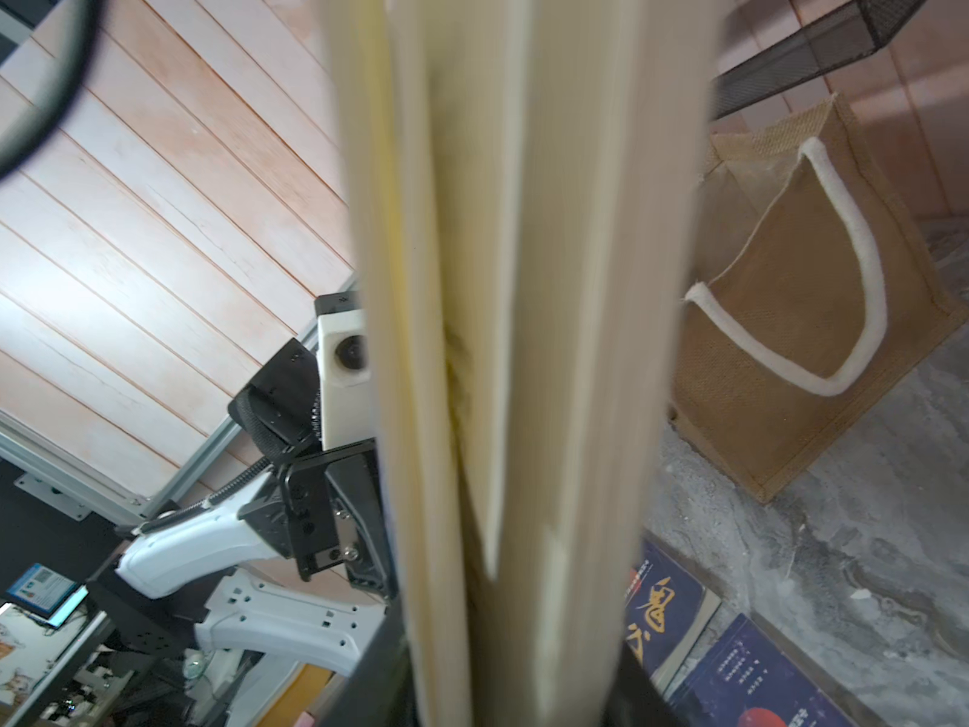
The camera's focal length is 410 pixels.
Query: The navy book near (747, 687): does the gripper go up or down in its camera picture to point straight at it?
Result: down
Query: Quick one: lateral offset from the jaws to the navy book near (747, 687)? (Unit: centimetres) Digits only. Positive means right.
Result: +18.9
Query: How far forward until the jaws are level with the navy book near (747, 687)? (Unit: centimetres) Digits only.
Result: 11.4
